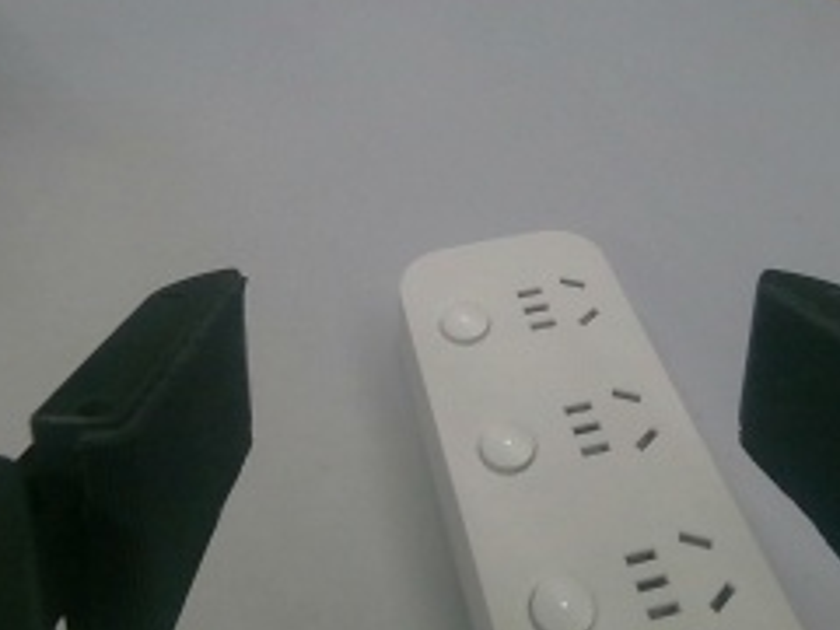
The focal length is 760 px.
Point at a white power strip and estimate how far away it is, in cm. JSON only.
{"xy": [621, 589], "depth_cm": 17.5}
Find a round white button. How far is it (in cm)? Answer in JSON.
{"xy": [565, 610], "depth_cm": 17.1}
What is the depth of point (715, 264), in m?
0.285
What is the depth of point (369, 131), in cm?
34.0
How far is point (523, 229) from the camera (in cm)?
29.8
